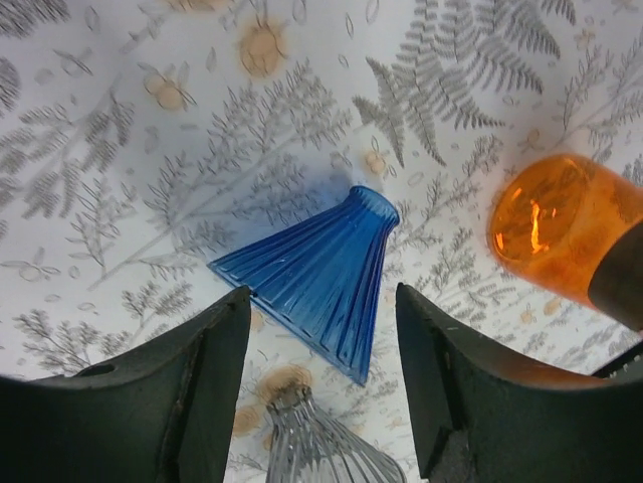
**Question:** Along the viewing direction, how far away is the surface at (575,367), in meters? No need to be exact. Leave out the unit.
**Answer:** 0.39

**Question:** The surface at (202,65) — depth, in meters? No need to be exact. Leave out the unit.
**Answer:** 0.17

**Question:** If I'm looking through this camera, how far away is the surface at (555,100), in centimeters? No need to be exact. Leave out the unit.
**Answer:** 24

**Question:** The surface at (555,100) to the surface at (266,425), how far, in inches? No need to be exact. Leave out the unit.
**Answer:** 11

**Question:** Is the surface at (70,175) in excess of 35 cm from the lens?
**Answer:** no

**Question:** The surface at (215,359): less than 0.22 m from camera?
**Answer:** yes

